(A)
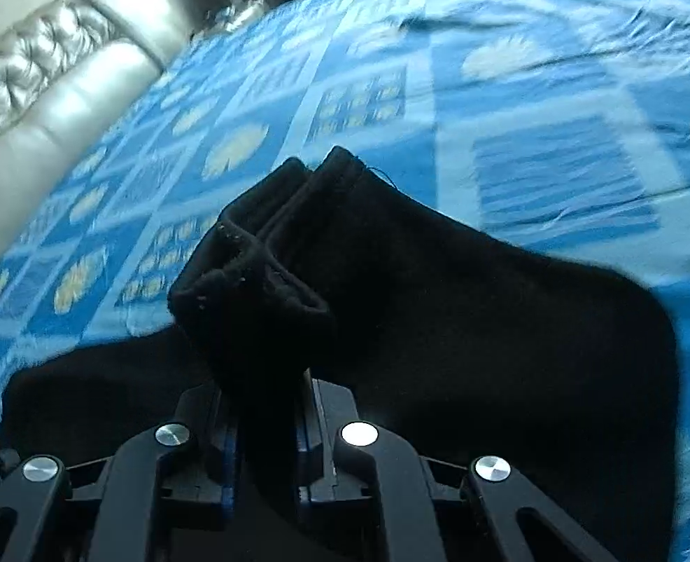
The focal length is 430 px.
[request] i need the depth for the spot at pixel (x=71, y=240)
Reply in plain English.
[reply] The depth of the spot at pixel (x=71, y=240) is 74.9 centimetres.
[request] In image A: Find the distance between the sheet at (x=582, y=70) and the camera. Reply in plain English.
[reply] Measured from the camera, the sheet at (x=582, y=70) is 40.3 centimetres away.
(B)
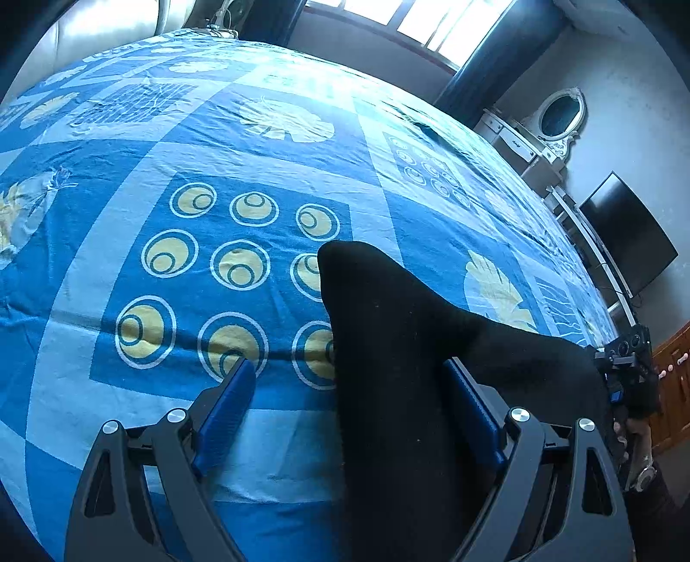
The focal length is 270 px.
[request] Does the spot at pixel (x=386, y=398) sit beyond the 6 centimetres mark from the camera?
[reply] Yes.
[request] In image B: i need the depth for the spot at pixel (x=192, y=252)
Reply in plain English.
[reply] From the lens, the spot at pixel (x=192, y=252) is about 13.4 centimetres away.
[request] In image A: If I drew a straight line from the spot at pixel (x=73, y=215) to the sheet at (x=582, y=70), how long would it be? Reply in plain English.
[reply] The Euclidean distance from the spot at pixel (x=73, y=215) to the sheet at (x=582, y=70) measures 102.5 centimetres.
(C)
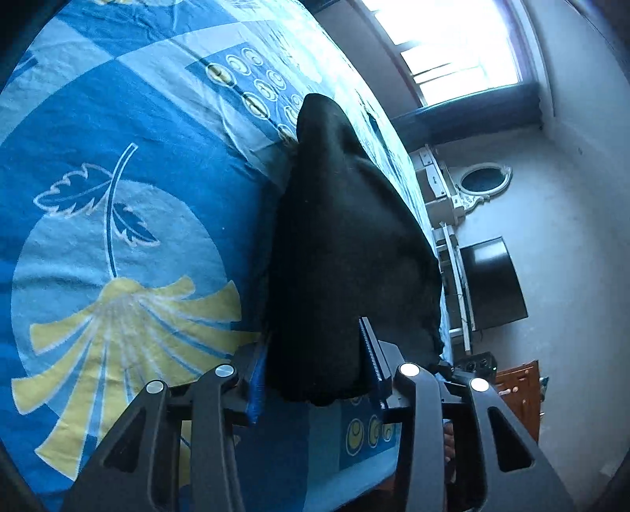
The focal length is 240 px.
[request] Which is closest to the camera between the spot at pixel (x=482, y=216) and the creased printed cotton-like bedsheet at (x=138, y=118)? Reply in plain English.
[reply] Of the two, the spot at pixel (x=482, y=216) and the creased printed cotton-like bedsheet at (x=138, y=118), the one nearest the camera is the creased printed cotton-like bedsheet at (x=138, y=118).
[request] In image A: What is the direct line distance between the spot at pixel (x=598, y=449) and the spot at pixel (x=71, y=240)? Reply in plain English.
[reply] Between the spot at pixel (x=598, y=449) and the spot at pixel (x=71, y=240), the distance is 90.5 centimetres.
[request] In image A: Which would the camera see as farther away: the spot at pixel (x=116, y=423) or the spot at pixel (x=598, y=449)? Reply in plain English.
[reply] Measured from the camera, the farther of the spot at pixel (x=116, y=423) and the spot at pixel (x=598, y=449) is the spot at pixel (x=116, y=423).
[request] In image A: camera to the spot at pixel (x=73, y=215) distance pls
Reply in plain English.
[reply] The picture puts the spot at pixel (x=73, y=215) at a depth of 85.3 centimetres.
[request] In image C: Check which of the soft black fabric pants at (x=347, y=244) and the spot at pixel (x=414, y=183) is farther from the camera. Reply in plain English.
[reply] Given the soft black fabric pants at (x=347, y=244) and the spot at pixel (x=414, y=183), the farther one from the lens is the spot at pixel (x=414, y=183).
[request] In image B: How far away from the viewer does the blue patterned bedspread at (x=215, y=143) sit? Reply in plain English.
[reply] The range from the camera to the blue patterned bedspread at (x=215, y=143) is 20.0 centimetres.
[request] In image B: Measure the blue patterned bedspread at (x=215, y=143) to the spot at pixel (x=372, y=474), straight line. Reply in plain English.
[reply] The segment joining the blue patterned bedspread at (x=215, y=143) and the spot at pixel (x=372, y=474) has a length of 27.2 centimetres.
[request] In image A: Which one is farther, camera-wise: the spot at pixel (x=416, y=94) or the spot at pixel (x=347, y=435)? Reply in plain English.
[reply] From the camera's viewpoint, the farther of the spot at pixel (x=416, y=94) and the spot at pixel (x=347, y=435) is the spot at pixel (x=416, y=94).
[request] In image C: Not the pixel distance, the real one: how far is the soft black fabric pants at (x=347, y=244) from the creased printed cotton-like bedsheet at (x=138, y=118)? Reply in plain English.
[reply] The distance from the soft black fabric pants at (x=347, y=244) to the creased printed cotton-like bedsheet at (x=138, y=118) is 14.4 centimetres.
